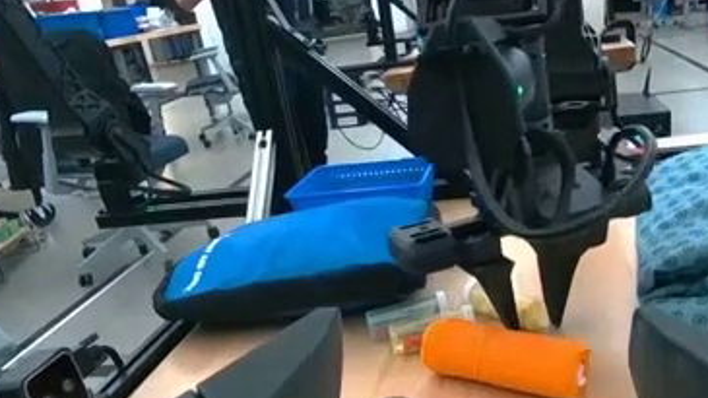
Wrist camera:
1. Copying the photo's arrangement of the orange roll and the blue pouch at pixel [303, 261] onto a shelf, which side would the blue pouch occupy, left or right?
left
2. If the orange roll were turned to face the blue pouch, would it be facing to the left or right in the photo?
left
3. If the picture were mirrored top-to-bottom, would the orange roll then sit nearer the top edge than the blue pouch?
yes
4. Which has less clearance from the photo's bottom edge, the orange roll or the blue pouch?
the orange roll
